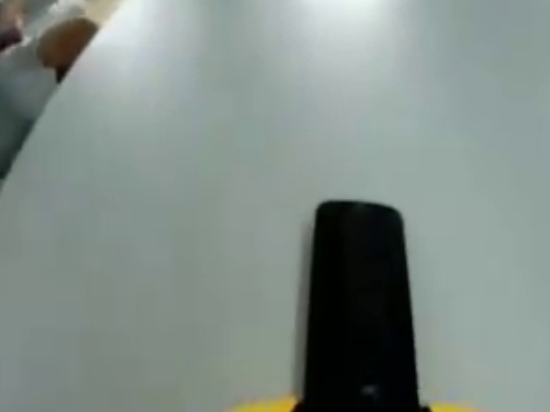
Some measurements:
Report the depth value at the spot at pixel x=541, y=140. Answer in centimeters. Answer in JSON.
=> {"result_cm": 19.4}
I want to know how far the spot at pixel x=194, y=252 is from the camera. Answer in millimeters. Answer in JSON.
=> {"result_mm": 171}
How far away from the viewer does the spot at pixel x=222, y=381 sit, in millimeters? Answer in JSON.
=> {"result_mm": 133}
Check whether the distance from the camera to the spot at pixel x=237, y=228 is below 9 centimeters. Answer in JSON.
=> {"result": false}
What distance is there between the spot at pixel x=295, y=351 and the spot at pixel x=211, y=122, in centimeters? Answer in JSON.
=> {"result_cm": 14.5}
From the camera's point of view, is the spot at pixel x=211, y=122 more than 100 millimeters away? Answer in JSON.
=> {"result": true}
